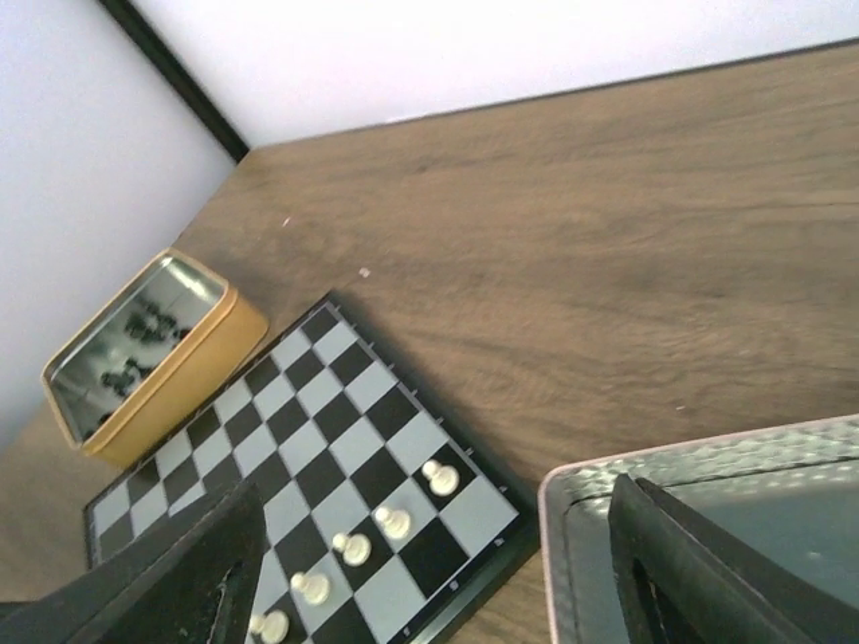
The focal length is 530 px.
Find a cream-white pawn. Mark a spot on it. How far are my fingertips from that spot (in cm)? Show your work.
Where the fingertips would meet: pixel (435, 510), depth: about 9.5 cm
Cream-white pawn: pixel (443, 476), depth: about 29.7 cm
Ahead = object depth - fingertip depth = 29.7 - 9.5 = 20.2 cm
Right of the fingertips: about 0.8 cm
Down from the fingertips: about 5.4 cm
Total distance = sqrt(ahead^2 + right^2 + down^2) = sqrt(20.2^2 + 0.8^2 + 5.4^2) = 20.9 cm
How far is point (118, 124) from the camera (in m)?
0.722
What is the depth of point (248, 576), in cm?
8.7
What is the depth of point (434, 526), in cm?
28.8
